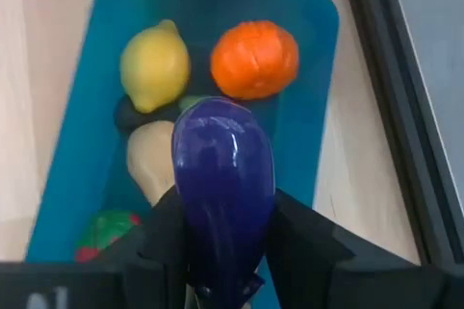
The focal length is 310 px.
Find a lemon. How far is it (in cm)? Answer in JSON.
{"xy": [156, 65], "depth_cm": 18.2}
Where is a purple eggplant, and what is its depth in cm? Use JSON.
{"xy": [223, 171], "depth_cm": 7.7}
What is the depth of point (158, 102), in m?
0.192
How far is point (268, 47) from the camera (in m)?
0.172
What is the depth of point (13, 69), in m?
0.227
